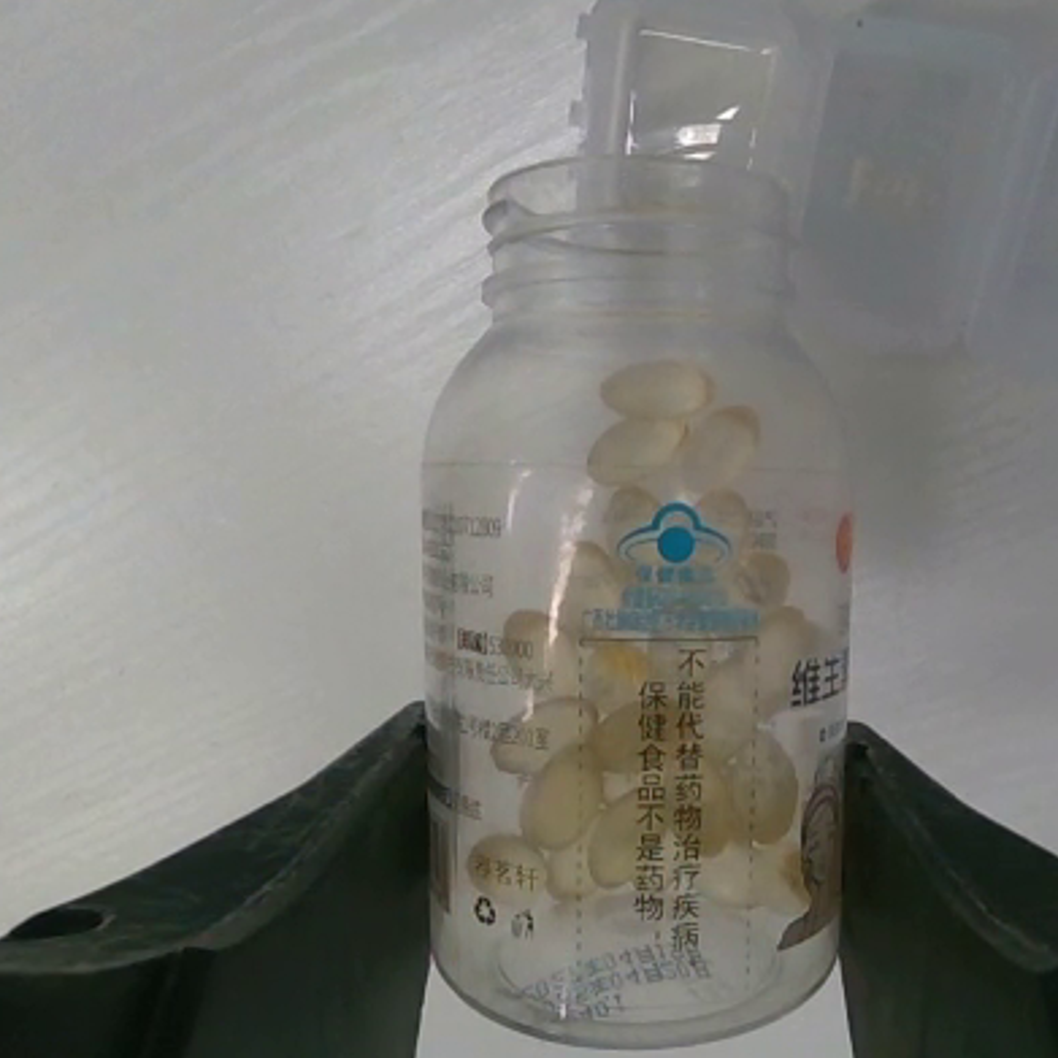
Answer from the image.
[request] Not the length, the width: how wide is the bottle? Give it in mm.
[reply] About 46 millimetres.
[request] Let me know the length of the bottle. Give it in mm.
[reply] About 91 millimetres.
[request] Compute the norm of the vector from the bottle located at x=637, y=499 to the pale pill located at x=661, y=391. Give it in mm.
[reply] About 12 millimetres.
